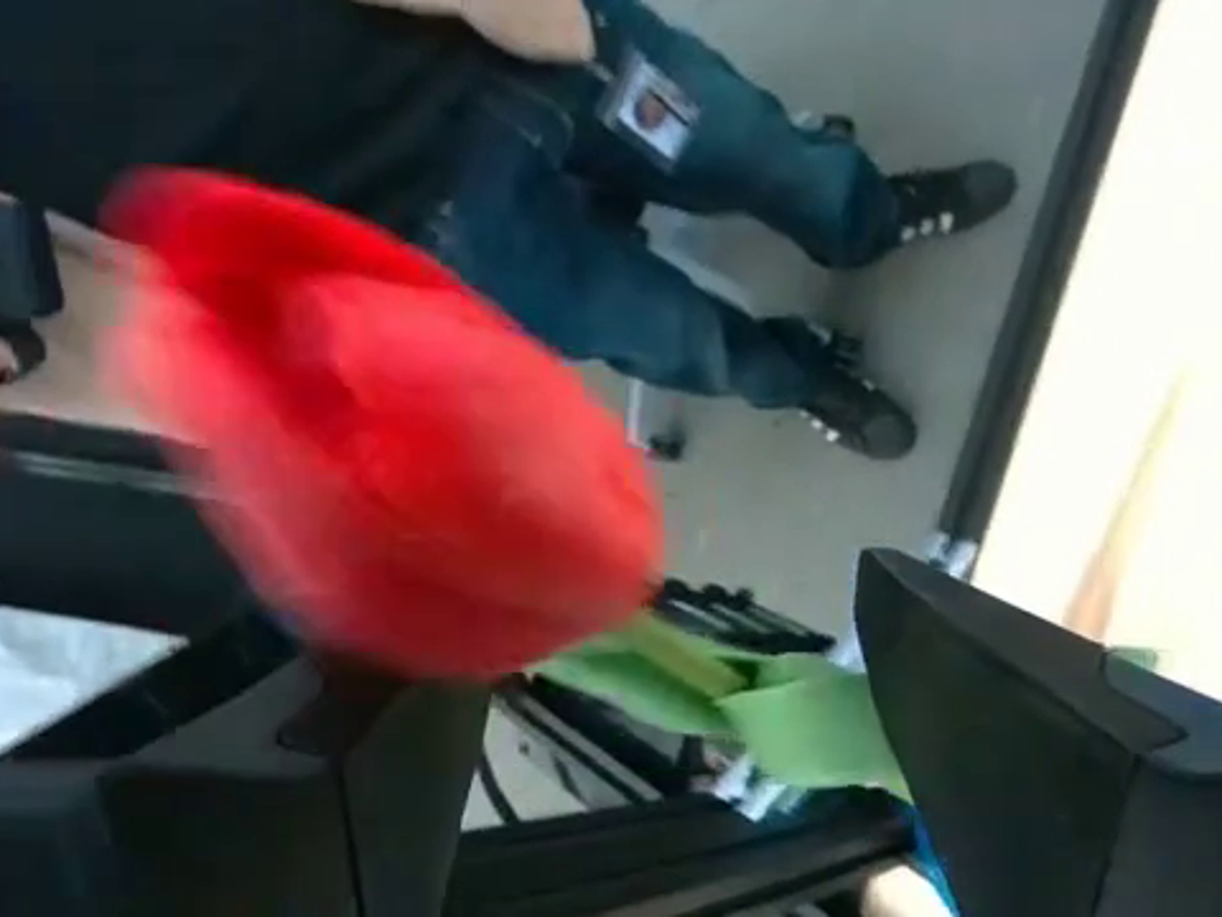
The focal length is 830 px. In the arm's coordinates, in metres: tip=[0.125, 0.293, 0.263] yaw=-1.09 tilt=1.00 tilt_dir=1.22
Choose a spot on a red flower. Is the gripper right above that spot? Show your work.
Red flower: at (380, 459)
Going straight down, the gripper lands at: (698, 596)
Offset right in the image ≈ 0.001 m
Offset up in the image ≈ 0.008 m
Image right, in the arm's axes = (cos(yaw), sin(yaw)) = (cos(-1.09), sin(-1.09)) = (0.462, -0.887)
Image up, in the arm's axes = (-sin(yaw), cos(yaw)) = (0.887, 0.462)
Move = offset right * image right + offset up * image up = 0.001 * (0.462, -0.887) + 0.008 * (0.887, 0.462) = (0.008, 0.003) m
Target = tip + move = (0.125, 0.293) + (0.008, 0.003) = (0.133, 0.296) m
Length of the move = sqrt(0.008^2 + 0.003^2) = 0.009 m
Lined up (within 0.02 m)? 0.009 < 0.02, so yes
